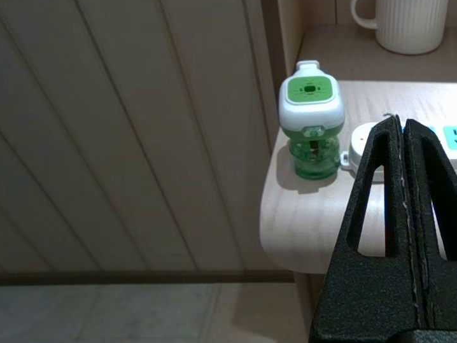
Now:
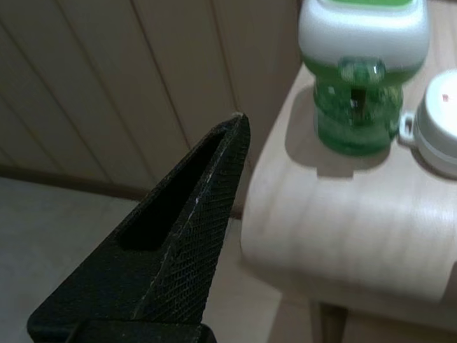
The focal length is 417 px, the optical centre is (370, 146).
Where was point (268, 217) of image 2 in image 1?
[274, 220]
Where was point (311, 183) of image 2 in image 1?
[296, 198]
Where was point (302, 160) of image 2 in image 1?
[288, 186]
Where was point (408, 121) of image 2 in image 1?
[345, 156]
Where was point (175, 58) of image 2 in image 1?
[161, 146]
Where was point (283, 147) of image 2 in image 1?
[276, 182]
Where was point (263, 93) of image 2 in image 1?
[238, 163]
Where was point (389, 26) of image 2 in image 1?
[323, 109]
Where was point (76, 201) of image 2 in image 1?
[68, 294]
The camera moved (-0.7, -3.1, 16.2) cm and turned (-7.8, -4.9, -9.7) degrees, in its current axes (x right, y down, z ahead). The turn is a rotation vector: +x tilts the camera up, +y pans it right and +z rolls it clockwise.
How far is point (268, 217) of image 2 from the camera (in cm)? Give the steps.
Match in image 1: (274, 220)
Lens distortion: small
With the camera's turn undone = (274, 220) rotated by (7.8, 4.9, 9.7) degrees = (306, 148)
Shift in y = 148 - 217 = -69 px
Pixels from centre = 148 - 146 = 2 px
Depth = (focal length * move down - pixels from centre * move ahead) / shift = (417 * (-3.1) - 2 * 16.2) / (-69) = (-1292.7 - 32.4) / (-69) = -1325.1 / (-69) = 19.2 cm
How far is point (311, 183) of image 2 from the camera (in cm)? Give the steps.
Match in image 1: (296, 198)
Lens distortion: small
With the camera's turn undone = (296, 198) rotated by (7.8, 4.9, 9.7) degrees = (330, 131)
Shift in y = 131 - 183 = -52 px
Pixels from centre = 131 - 146 = -15 px
Depth = (focal length * move down - pixels from centre * move ahead) / shift = (417 * (-3.1) - (-15) * 16.2) / (-52) = (-1292.7 - (-243)) / (-52) = -1049.7 / (-52) = 20.2 cm
